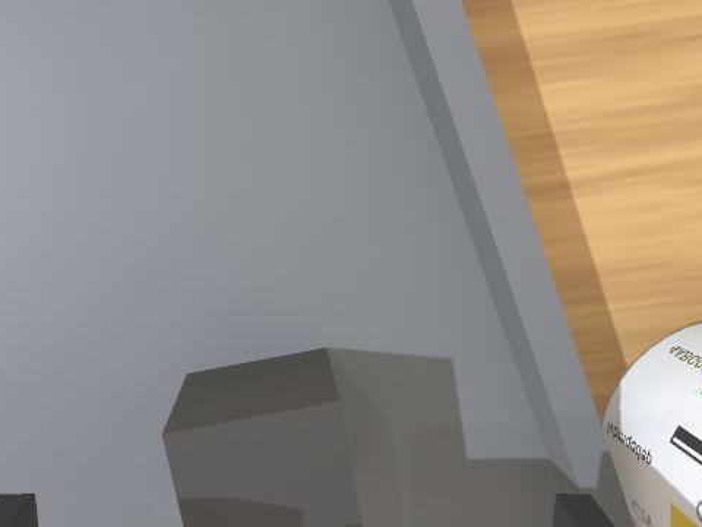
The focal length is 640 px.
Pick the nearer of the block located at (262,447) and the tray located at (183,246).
The block.
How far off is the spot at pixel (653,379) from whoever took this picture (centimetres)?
13.4 cm.
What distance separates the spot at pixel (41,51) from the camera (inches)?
4.7 in.
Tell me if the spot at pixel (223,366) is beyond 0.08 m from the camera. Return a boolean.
True
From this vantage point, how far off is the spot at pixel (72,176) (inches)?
4.9 in.
